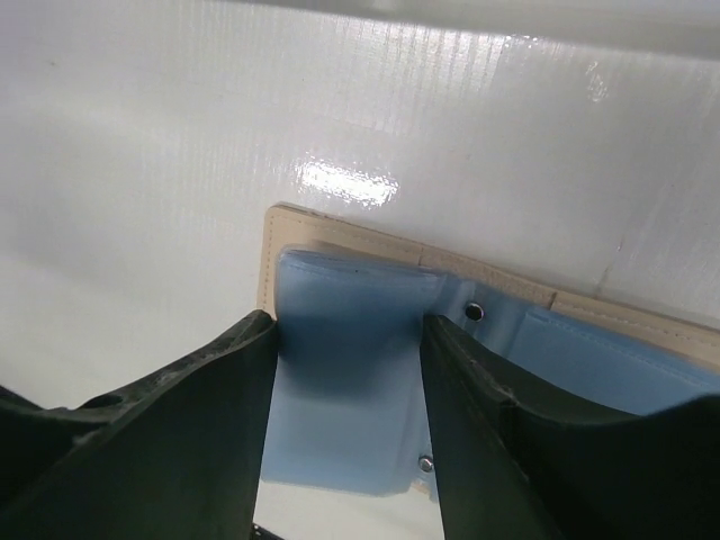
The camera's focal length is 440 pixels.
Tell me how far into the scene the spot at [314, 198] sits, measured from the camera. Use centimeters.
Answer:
approximately 15.5 centimeters
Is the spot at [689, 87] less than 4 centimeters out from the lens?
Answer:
no
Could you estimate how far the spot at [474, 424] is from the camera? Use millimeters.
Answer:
approximately 94 millimeters
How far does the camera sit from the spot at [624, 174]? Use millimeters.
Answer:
approximately 119 millimeters
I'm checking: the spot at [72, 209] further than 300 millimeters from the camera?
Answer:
no
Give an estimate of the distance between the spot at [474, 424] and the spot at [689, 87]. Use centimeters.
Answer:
approximately 9.7 centimeters
